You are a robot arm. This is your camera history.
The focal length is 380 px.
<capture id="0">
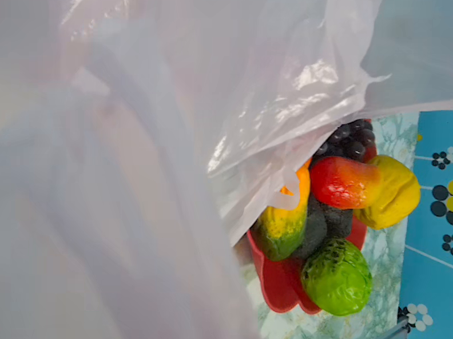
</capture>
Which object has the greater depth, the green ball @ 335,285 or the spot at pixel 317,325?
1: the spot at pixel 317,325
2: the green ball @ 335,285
1
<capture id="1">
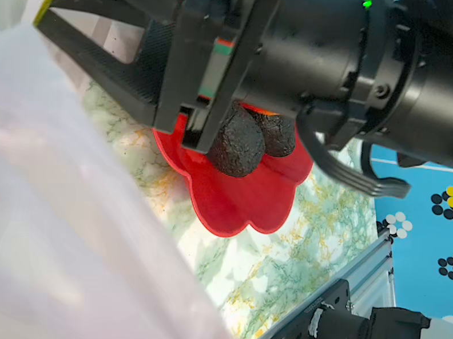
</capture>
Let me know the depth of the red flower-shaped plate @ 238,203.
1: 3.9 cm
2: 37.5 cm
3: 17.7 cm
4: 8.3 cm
2
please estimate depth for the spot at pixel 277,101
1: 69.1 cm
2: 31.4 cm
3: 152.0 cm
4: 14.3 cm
4
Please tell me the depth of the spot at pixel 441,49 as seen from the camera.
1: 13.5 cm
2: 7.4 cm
1
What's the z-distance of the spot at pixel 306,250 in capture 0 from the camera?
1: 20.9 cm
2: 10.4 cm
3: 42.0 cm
3
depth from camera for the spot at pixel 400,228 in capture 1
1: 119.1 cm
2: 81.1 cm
2
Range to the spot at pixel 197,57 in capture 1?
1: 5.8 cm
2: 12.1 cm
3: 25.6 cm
2
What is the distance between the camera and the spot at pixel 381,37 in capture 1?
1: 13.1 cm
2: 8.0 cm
1
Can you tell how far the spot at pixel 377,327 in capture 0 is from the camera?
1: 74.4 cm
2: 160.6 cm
1
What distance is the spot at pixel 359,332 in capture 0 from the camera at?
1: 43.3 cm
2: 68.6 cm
2
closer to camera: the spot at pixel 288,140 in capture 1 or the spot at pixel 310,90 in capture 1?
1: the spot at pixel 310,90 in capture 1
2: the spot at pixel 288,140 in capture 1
1
